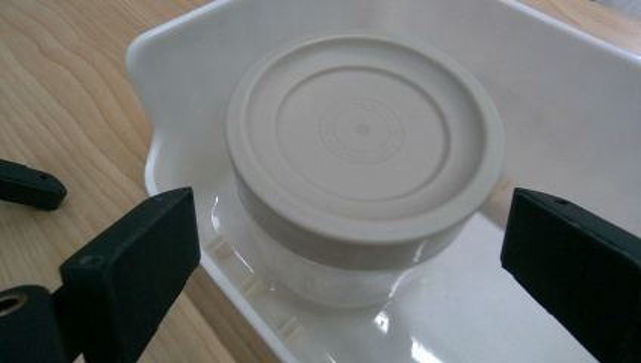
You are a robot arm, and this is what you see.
From the lens, the lidded jar at (x=363, y=152) is about 3.7in away.
Out of pixel (x=35, y=171) and pixel (x=445, y=94), the one further from the camera is pixel (x=35, y=171).
The estimated depth of pixel (x=27, y=197) from the camera is 6.3in.
The distance separating pixel (x=445, y=94) and the lidded jar at (x=363, y=152) is roughly 1.3in.
